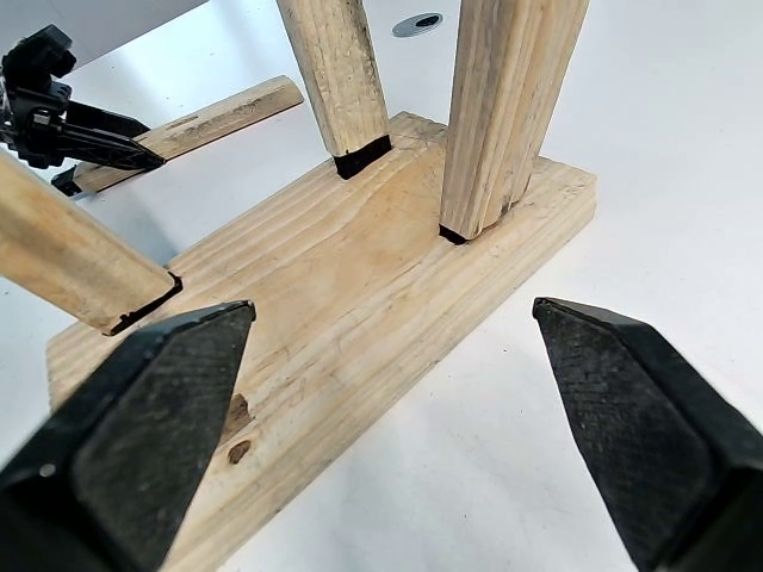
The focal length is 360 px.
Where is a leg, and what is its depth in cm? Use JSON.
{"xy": [327, 30], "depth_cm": 17.6}
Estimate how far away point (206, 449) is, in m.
0.075
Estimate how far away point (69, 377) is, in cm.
17.2
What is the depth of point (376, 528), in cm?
12.5
